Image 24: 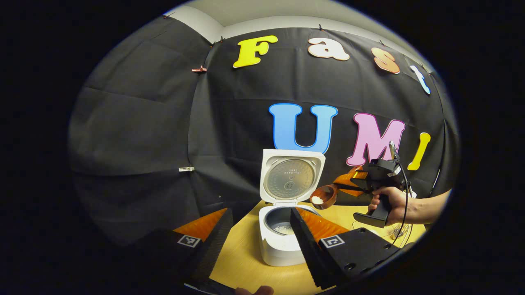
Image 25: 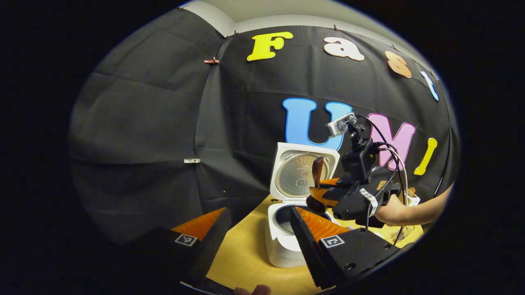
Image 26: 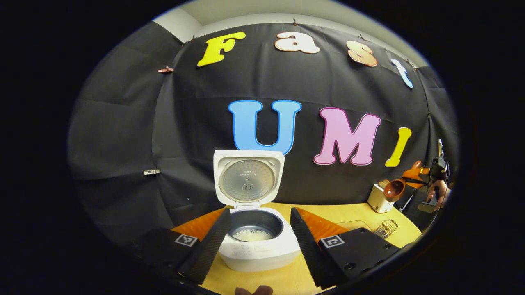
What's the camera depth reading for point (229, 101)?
0.591 m
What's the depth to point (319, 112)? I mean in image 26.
0.530 m
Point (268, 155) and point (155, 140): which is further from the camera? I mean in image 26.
point (155, 140)
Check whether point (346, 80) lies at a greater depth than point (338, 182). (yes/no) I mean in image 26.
no
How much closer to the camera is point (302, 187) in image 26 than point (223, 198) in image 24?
0.176 m
